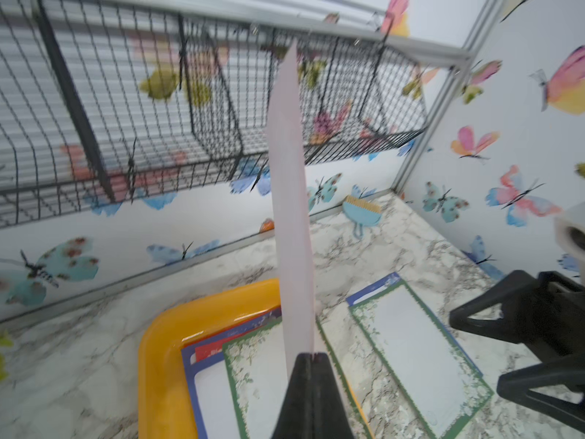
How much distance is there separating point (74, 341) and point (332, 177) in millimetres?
579

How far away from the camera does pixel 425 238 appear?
2.313 ft

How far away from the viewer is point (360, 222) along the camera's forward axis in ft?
2.253

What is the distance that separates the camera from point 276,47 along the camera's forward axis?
0.345 metres

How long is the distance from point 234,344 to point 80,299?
0.848ft

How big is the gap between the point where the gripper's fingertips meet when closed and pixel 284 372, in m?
0.346

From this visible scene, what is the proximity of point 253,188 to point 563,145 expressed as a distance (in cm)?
69.5

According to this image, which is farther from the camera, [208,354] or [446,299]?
[446,299]

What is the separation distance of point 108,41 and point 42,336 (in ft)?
1.279

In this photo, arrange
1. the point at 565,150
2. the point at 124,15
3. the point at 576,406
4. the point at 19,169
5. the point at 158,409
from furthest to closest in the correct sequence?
the point at 565,150 → the point at 158,409 → the point at 19,169 → the point at 124,15 → the point at 576,406

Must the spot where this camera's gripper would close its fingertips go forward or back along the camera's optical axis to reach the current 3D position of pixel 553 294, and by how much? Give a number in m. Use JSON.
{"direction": "forward", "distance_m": 0.091}

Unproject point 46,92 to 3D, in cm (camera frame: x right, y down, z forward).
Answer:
(-23.4, -11.4, 25.3)

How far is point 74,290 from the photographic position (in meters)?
0.417

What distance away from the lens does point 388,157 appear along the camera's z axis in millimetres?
746

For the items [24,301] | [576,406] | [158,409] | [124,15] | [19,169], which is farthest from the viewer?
[24,301]

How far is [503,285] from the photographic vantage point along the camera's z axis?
20.6 centimetres

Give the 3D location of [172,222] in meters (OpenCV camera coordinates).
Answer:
(-0.205, 0.006, 0.437)

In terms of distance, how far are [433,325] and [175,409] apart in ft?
1.630

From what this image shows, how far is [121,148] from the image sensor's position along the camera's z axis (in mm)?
321

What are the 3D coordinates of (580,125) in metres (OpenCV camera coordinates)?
(0.617, -0.189, 0.489)

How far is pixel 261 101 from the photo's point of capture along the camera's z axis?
382mm

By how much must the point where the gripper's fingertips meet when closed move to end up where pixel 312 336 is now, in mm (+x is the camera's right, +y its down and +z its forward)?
(2, -8, 3)

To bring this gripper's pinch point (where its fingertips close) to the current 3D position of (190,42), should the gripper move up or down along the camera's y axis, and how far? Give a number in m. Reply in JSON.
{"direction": "up", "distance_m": 0.239}

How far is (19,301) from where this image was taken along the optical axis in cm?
38.4

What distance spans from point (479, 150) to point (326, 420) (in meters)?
0.820

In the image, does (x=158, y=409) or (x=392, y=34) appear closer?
(x=158, y=409)

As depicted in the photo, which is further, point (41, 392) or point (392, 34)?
point (392, 34)
